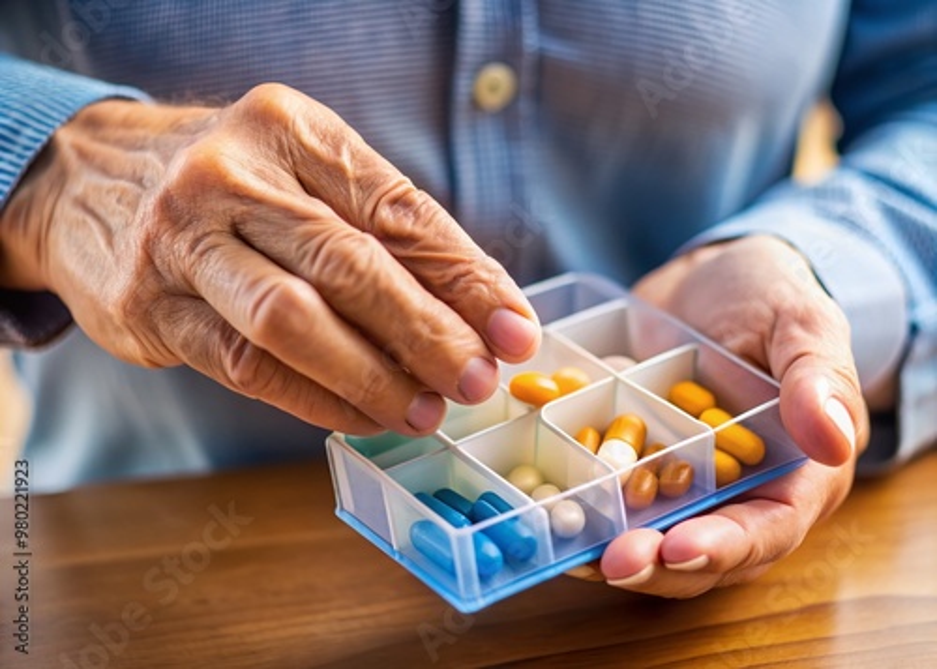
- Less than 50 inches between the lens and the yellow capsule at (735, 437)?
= yes
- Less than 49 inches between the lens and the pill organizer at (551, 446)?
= yes
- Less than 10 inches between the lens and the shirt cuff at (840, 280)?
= no
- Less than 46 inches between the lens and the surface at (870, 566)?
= yes
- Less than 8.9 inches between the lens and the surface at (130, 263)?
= no
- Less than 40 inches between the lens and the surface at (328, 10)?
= yes
